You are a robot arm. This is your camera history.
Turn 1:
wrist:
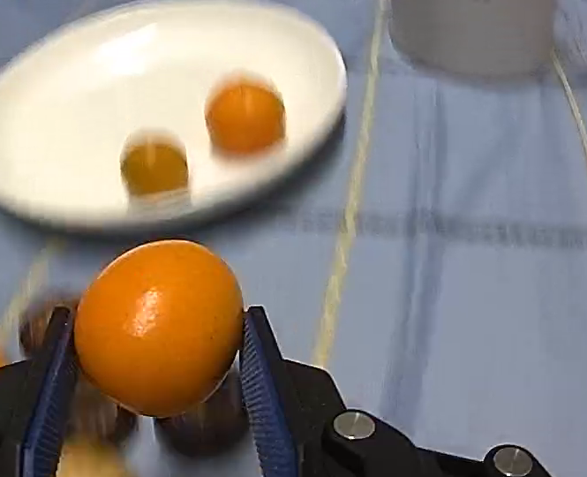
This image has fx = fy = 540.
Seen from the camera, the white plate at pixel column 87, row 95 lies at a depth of 380 mm.
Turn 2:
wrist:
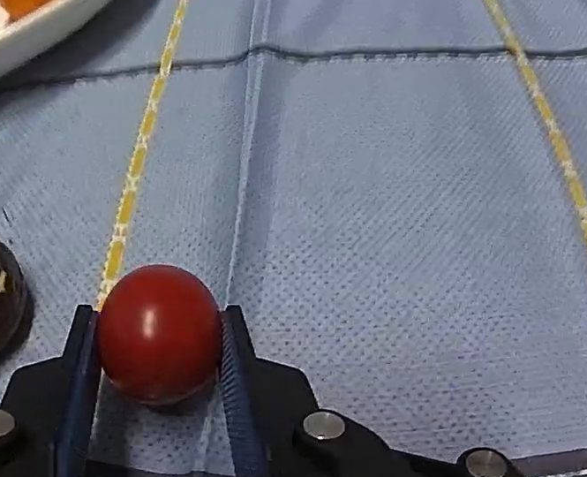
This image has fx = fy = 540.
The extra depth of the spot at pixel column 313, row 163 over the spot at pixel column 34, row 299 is 30 mm.
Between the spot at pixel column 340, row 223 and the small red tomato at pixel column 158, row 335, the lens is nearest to the small red tomato at pixel column 158, row 335.
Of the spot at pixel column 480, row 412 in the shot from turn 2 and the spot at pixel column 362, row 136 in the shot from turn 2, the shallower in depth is the spot at pixel column 480, row 412 in the shot from turn 2.
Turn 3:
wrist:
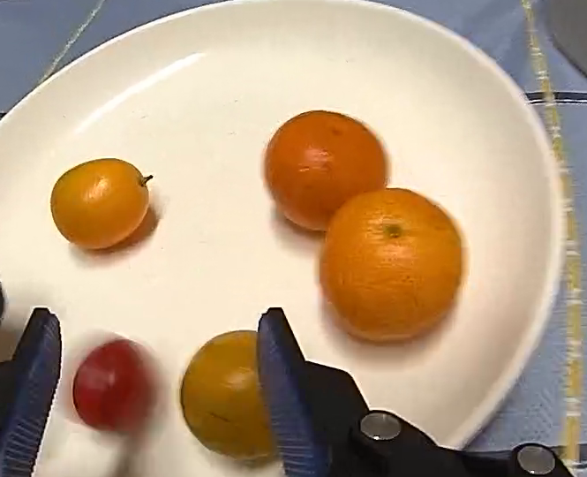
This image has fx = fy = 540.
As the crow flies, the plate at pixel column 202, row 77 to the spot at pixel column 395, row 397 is 186 mm.
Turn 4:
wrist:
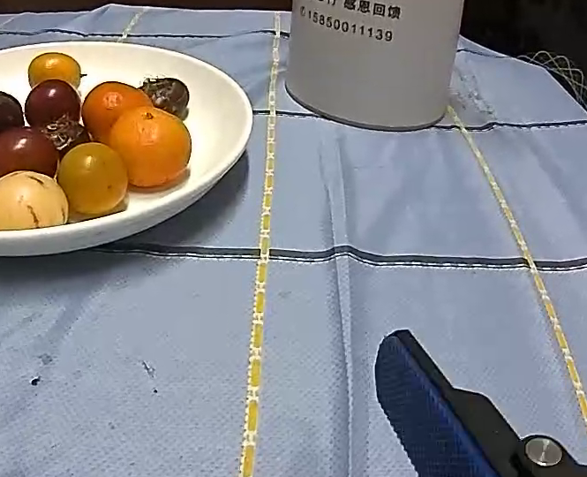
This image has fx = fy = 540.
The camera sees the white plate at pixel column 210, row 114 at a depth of 348 mm.
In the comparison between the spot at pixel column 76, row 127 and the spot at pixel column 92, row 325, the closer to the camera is the spot at pixel column 92, row 325.
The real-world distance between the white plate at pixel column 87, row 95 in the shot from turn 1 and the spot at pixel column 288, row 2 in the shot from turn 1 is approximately 216 mm.
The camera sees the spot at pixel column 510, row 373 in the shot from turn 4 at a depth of 231 mm.
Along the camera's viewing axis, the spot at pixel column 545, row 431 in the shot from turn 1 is 207 mm out.
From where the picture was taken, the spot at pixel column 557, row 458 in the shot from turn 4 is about 77 mm away.
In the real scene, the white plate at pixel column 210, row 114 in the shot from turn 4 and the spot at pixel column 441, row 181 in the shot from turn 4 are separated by 160 mm, point to point.
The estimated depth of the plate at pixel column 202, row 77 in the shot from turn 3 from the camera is 268 mm.
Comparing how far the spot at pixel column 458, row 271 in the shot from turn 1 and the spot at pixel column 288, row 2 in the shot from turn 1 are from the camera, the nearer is the spot at pixel column 458, row 271 in the shot from turn 1.
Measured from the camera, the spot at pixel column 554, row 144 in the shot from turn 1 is 328 mm away.
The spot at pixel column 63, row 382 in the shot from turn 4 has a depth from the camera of 197 mm.
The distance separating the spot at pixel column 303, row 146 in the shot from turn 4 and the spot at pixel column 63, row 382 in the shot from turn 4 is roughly 232 mm.
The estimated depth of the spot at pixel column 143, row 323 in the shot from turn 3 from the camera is 198 mm.
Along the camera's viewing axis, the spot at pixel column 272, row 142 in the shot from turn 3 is 191 mm out.
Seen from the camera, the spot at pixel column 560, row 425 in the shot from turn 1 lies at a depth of 207 mm.
